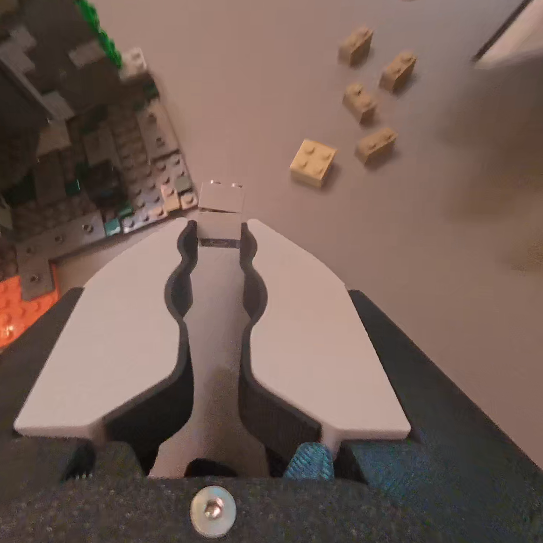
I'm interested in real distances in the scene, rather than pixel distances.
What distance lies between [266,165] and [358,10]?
106 millimetres

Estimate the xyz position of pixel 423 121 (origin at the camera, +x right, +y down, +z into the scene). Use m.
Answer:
(0.070, -0.073, 0.189)

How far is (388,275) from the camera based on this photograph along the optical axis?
17.1 cm

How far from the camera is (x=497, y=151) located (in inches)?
7.19

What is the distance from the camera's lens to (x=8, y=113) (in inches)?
6.94

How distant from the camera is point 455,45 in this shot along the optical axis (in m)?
0.199

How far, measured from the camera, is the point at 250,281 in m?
0.100

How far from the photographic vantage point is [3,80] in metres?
0.160

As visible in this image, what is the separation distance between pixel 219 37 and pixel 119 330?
0.665ft

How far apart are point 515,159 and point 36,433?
204 mm

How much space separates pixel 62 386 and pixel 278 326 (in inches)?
1.76

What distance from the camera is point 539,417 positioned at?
0.154m

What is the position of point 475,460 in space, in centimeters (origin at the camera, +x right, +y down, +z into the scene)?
(3.1, 2.9, 6.6)

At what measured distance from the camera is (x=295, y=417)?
68mm

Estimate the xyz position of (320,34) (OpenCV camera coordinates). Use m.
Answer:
(0.025, -0.132, 0.208)

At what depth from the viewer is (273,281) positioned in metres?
0.098

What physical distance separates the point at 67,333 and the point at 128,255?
3.1 centimetres
